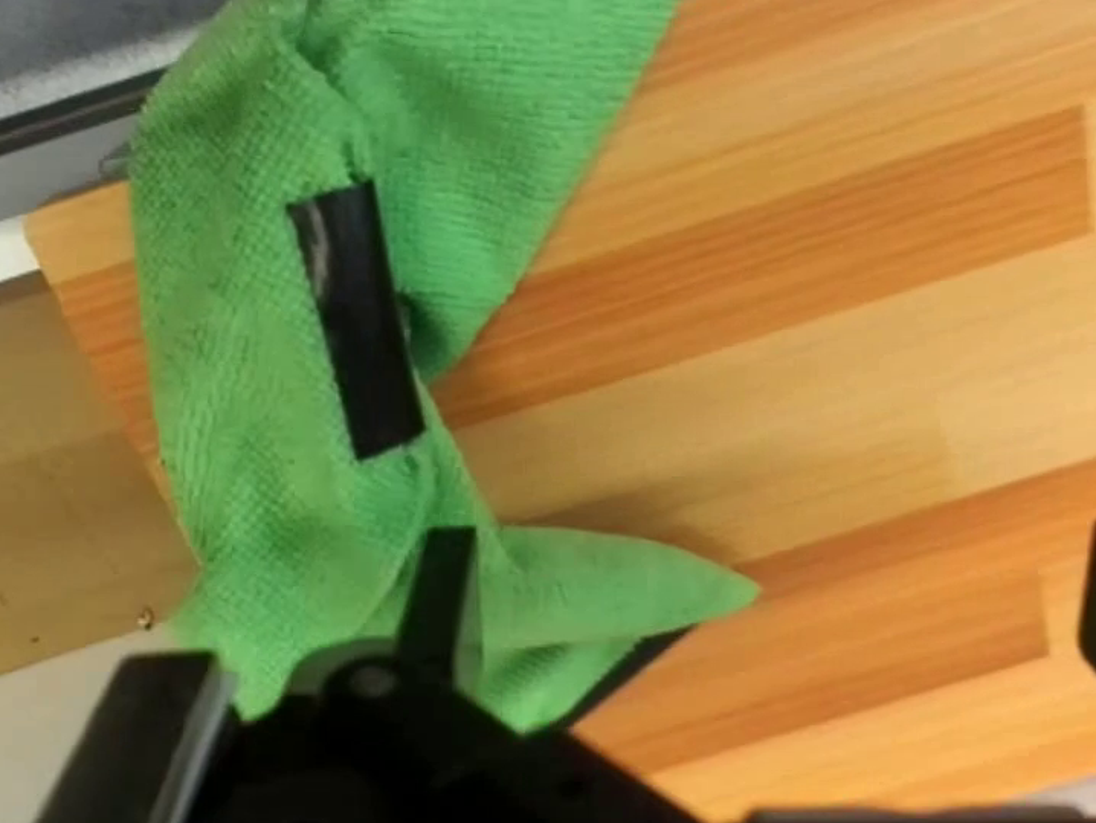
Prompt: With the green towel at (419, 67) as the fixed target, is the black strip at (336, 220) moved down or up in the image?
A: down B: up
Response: B

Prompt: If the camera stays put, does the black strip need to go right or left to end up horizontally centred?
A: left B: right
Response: B

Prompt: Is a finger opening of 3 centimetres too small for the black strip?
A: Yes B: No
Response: B

